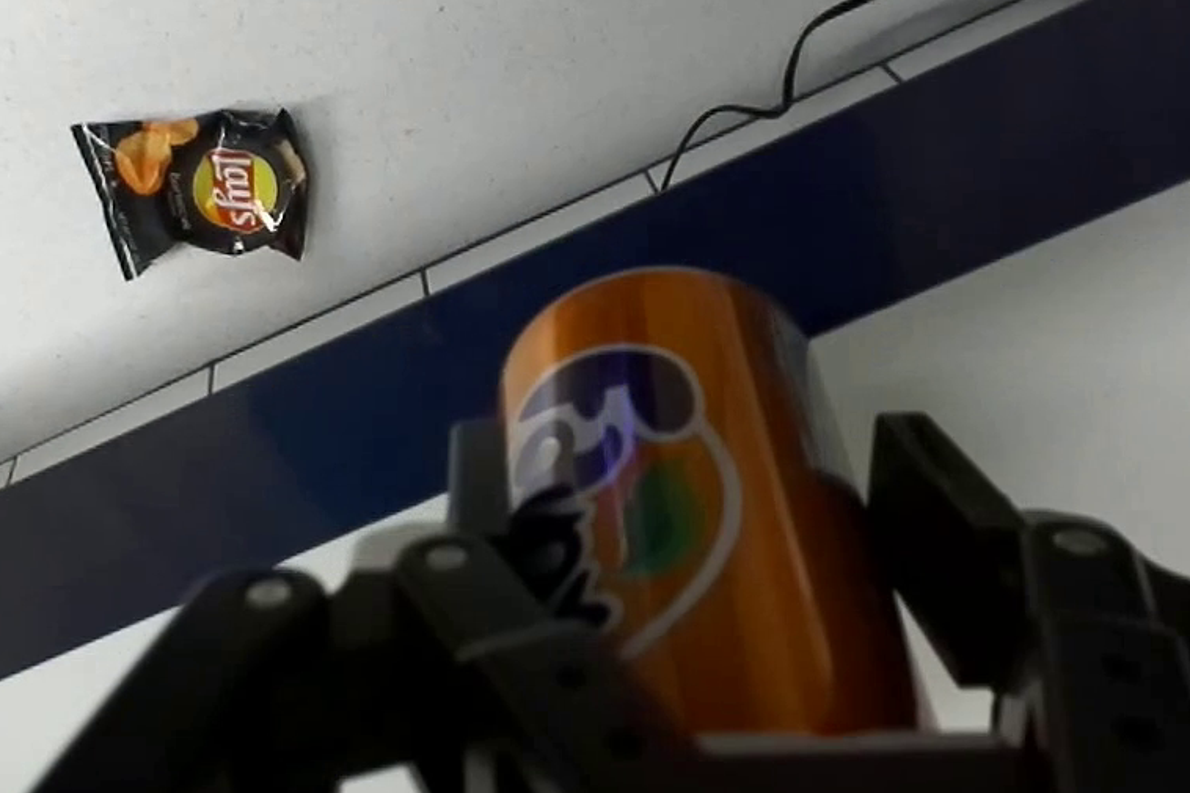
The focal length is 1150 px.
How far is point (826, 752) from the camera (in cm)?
9.7
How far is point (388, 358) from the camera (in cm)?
27.1
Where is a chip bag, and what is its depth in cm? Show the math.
Position in the image: (197, 178)
Edges: (100, 202), (306, 175)
Size in pixels = √((306 − 100)² + (202 − 175)²) = 208 px
True size ≈ 15.6 cm
Distance from the camera = focal length × true size ÷ size in pixels = 1150 × 15.6 ÷ 208 = 86.2 cm
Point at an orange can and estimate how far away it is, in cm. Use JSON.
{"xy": [733, 597], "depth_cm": 13.8}
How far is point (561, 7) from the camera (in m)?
0.844
